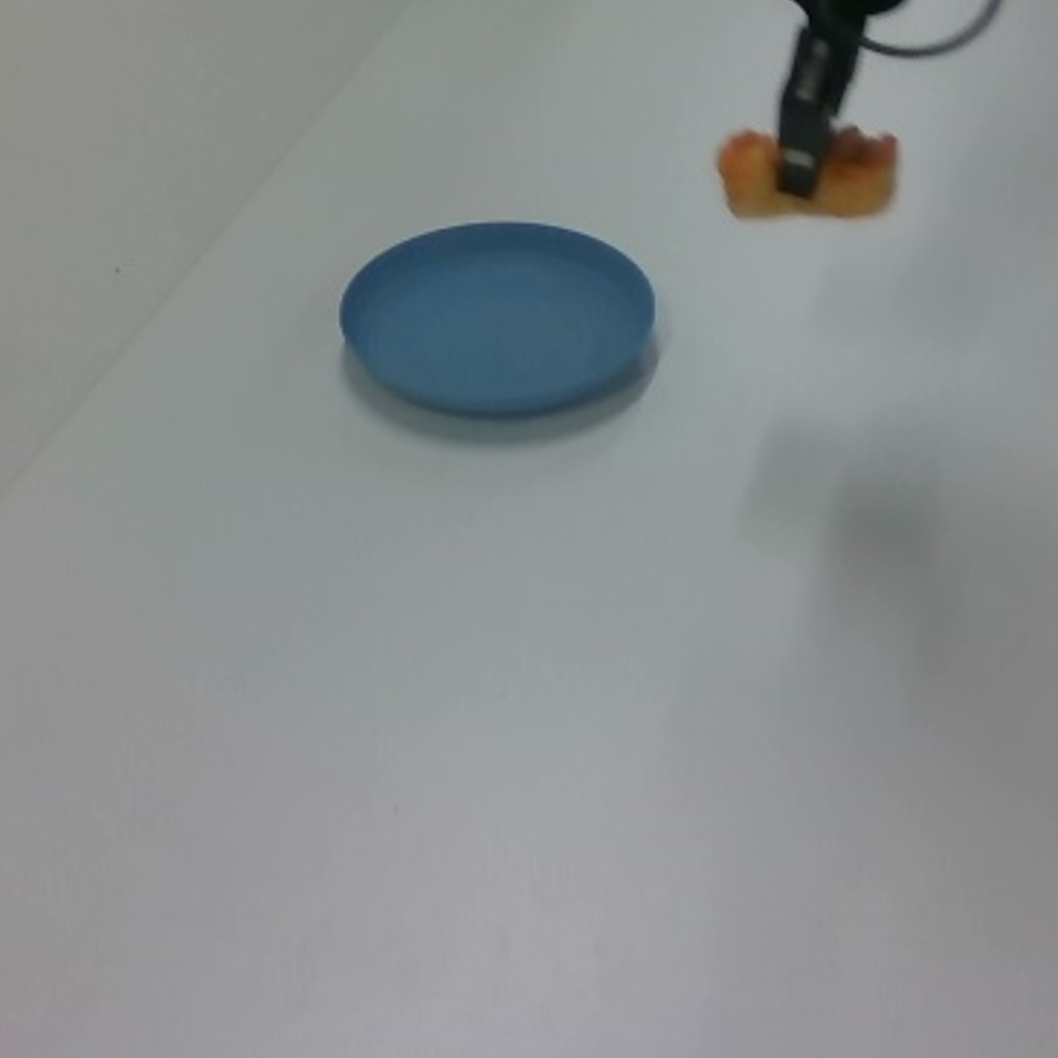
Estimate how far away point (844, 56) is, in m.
0.991
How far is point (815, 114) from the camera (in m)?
0.967
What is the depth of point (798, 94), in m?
0.963
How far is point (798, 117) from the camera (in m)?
0.984
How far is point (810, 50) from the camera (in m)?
0.971
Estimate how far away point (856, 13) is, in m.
0.952
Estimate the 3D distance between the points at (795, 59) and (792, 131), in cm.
4.1
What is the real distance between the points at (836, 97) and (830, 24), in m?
0.056
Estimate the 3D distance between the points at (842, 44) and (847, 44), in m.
0.025
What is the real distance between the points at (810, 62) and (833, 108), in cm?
4.7
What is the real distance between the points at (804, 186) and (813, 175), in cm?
0.9
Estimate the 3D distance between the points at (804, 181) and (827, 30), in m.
0.109
